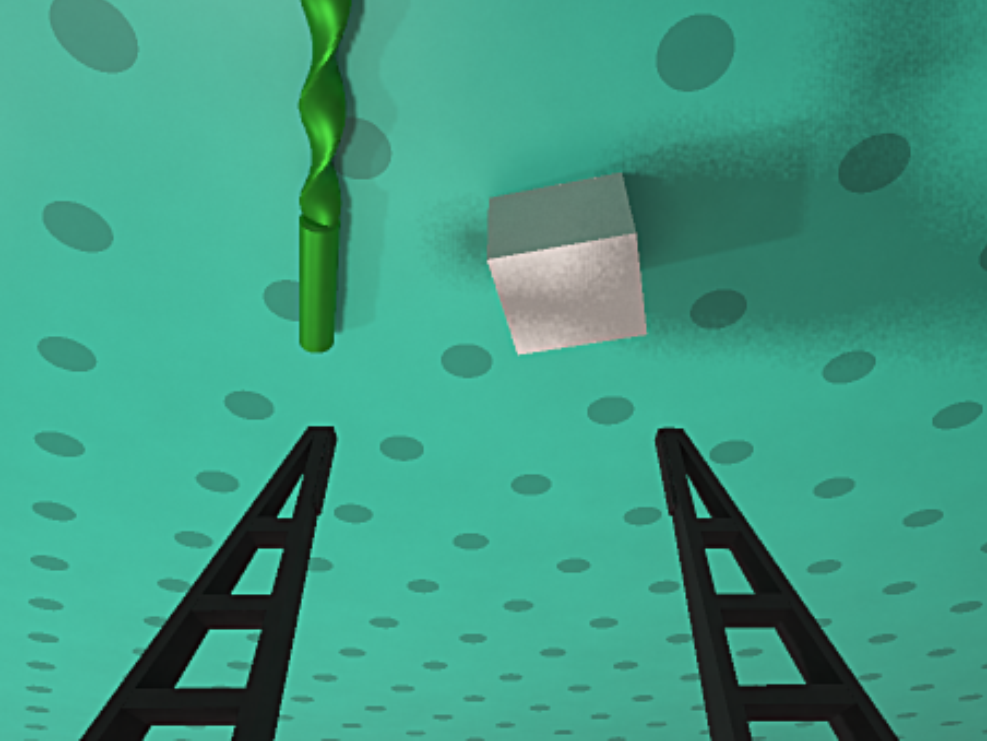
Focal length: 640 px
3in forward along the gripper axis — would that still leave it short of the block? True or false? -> False
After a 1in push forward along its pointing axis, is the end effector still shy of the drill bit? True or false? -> True
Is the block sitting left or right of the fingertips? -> Right
